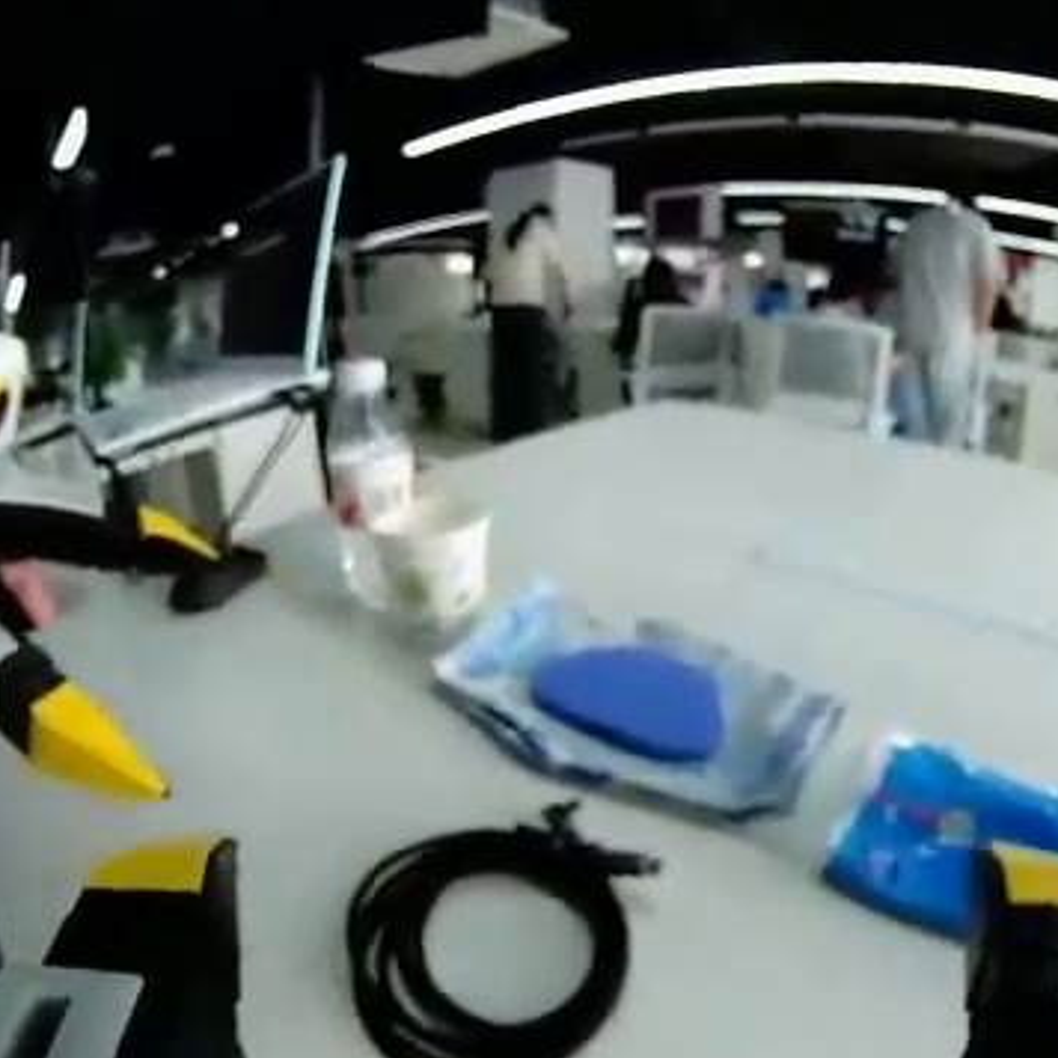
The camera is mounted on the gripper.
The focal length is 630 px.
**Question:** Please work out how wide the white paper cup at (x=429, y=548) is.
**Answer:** 0.067 m.

